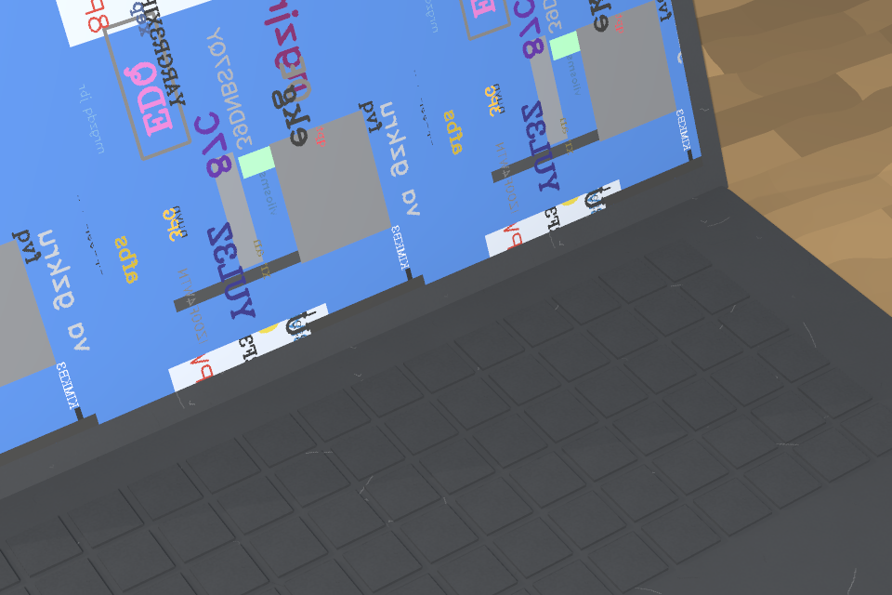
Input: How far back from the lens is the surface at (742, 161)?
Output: 0.701 m.
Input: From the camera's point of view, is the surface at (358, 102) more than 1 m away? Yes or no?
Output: No.
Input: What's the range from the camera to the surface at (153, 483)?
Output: 0.559 m.
